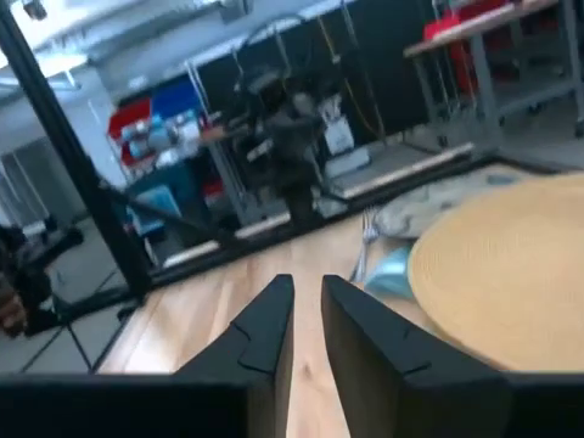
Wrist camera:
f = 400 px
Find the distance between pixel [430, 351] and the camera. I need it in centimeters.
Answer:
6.5 cm
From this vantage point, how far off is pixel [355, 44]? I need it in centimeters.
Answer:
442.5 cm
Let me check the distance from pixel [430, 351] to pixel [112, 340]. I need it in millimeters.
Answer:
684 mm
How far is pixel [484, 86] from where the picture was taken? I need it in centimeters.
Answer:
298.1 cm
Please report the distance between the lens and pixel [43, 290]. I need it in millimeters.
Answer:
802 mm
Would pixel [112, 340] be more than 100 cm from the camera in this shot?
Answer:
No
